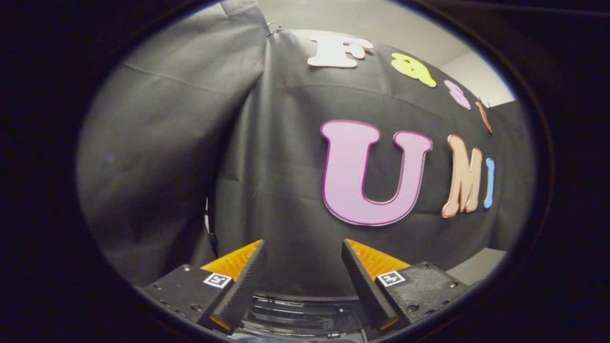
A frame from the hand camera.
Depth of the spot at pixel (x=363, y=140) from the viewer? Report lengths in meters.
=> 0.350 m.
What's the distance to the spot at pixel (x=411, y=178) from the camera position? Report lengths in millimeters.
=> 337 mm.
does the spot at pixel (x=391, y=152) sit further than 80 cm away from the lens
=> No.
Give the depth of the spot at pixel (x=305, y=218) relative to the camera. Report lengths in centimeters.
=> 35.4 cm.
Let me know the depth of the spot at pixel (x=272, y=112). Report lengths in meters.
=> 0.365 m.
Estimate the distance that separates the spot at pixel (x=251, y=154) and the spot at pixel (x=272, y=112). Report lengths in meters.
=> 0.138 m.
